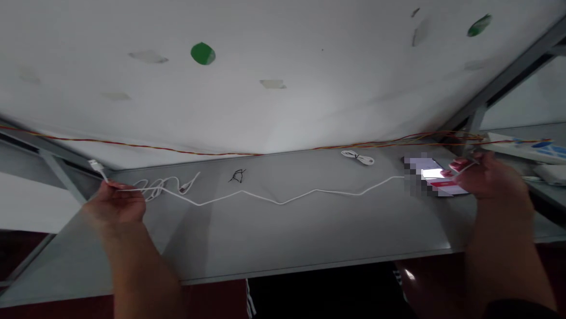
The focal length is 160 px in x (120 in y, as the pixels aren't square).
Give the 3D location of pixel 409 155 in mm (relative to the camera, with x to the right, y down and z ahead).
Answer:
(403, -17, 484)

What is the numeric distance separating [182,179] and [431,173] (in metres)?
0.701

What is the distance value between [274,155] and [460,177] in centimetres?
47.5

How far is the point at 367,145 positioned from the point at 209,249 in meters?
0.571

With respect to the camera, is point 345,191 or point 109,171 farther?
point 109,171

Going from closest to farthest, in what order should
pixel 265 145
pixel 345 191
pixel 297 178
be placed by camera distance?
pixel 345 191, pixel 297 178, pixel 265 145

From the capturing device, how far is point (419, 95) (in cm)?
41.2

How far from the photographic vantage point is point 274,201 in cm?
39.1

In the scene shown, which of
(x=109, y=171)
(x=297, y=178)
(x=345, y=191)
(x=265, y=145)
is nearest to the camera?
(x=345, y=191)

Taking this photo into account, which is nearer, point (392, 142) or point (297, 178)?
point (297, 178)

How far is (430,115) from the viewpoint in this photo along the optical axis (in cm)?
44.9

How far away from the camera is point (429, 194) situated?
38.2cm

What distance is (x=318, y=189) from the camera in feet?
1.325

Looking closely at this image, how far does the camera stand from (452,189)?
14.46 inches

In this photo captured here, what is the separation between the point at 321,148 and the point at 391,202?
285 millimetres

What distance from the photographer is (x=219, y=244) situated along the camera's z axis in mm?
334

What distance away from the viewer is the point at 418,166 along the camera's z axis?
0.427 meters

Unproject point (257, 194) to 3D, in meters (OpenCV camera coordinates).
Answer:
(-0.067, 0.124, 0.407)

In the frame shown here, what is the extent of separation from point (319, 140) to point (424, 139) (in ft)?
1.208

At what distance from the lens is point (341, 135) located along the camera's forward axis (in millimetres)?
509

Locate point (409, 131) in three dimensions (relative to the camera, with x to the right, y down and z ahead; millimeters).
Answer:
(408, -117, 494)

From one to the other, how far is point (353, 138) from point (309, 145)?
0.489 feet
